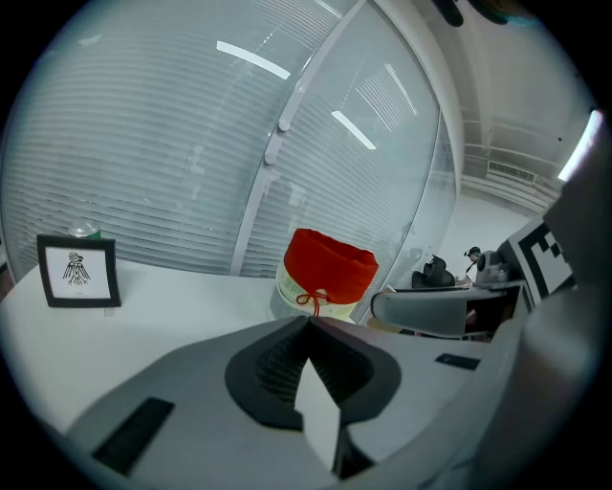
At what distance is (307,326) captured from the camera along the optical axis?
97 mm

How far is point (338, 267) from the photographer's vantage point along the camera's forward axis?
0.20 m

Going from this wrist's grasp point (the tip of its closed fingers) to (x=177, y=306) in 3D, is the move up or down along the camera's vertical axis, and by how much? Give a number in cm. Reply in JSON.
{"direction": "down", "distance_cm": 6.4}

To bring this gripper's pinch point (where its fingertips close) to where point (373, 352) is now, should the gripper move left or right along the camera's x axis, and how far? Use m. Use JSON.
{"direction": "right", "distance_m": 0.023}

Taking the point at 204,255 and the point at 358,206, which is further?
the point at 358,206

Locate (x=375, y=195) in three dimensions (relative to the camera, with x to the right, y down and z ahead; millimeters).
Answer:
(334, -224, 625)

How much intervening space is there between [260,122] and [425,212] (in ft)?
4.71

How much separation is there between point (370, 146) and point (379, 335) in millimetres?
666

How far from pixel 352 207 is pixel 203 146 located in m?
0.54

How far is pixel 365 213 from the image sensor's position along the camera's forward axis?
2.091 feet

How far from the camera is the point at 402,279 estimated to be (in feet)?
4.59

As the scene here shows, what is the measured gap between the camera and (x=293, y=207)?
440 millimetres

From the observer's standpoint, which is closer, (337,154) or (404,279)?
(337,154)

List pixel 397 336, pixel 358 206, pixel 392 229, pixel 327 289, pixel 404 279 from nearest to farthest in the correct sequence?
pixel 397 336, pixel 327 289, pixel 358 206, pixel 392 229, pixel 404 279

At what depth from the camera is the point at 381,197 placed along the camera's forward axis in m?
0.65

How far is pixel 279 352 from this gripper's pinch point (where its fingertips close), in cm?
4.9

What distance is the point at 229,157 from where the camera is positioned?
0.987ft

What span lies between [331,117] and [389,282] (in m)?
1.31

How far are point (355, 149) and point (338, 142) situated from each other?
0.09 m

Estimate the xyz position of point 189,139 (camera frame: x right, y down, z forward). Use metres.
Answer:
(-0.265, -0.239, 0.235)

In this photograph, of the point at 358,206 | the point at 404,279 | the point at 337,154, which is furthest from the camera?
the point at 404,279

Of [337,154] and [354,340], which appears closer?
[354,340]

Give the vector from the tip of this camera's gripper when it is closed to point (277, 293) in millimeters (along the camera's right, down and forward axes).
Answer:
(-59, 43, 153)

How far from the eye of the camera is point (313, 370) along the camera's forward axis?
0.20 meters

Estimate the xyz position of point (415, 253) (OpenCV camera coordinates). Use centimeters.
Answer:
(117.6, 10.9, 131.1)

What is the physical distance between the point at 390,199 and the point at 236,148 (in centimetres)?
75.8

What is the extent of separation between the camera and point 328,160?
0.44 meters
